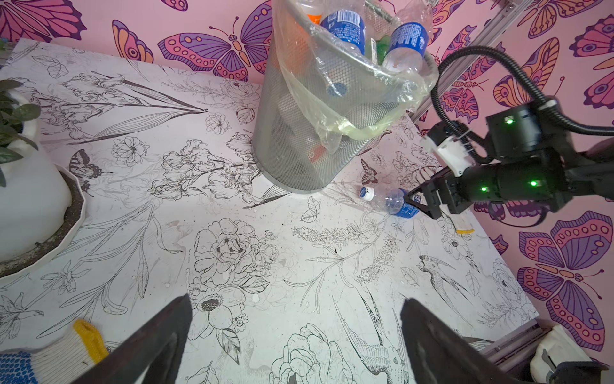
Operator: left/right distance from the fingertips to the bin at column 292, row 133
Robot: 0.7 cm to the left.
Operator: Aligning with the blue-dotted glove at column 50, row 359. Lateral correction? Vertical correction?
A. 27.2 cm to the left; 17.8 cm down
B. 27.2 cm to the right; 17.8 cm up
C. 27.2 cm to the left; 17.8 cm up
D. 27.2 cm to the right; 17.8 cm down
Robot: A
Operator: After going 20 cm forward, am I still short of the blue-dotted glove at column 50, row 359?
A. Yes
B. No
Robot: B
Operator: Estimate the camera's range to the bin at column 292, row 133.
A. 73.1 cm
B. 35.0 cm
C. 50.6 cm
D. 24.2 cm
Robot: B
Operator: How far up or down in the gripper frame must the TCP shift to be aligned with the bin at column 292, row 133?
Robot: 0.5 cm up.
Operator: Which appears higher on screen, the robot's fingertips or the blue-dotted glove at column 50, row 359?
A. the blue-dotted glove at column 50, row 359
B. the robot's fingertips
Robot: B
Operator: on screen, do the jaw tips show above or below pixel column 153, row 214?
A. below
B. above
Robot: A
